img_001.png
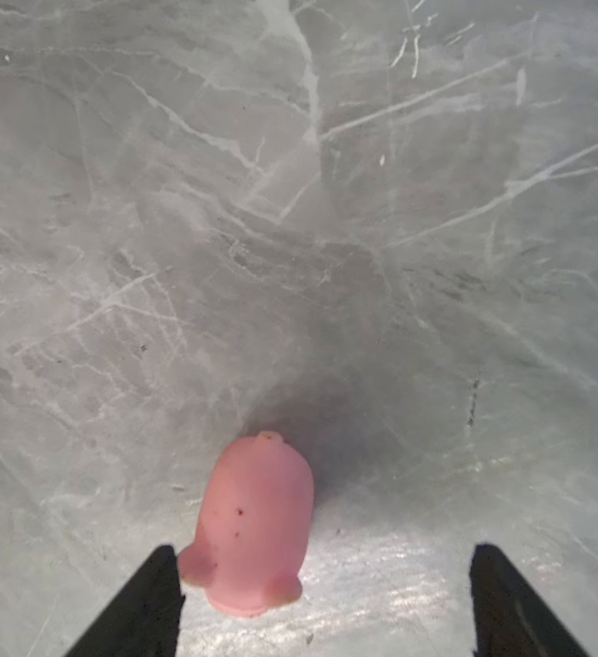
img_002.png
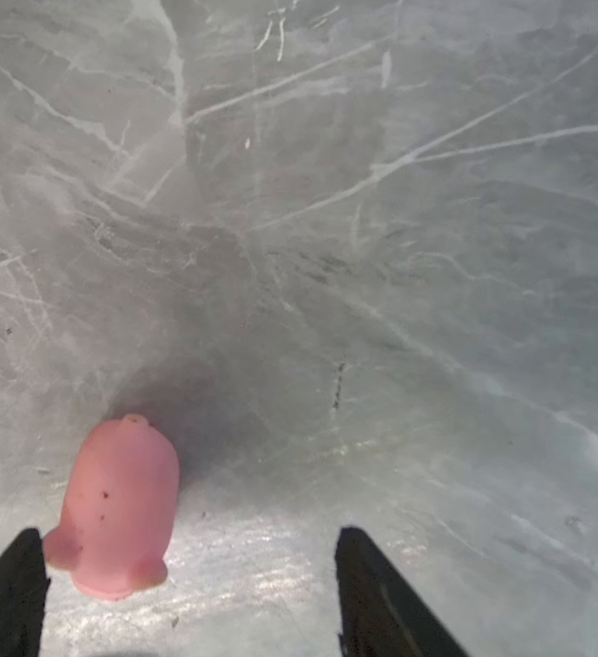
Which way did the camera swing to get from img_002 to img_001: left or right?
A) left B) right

A

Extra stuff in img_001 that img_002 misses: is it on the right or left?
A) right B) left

B

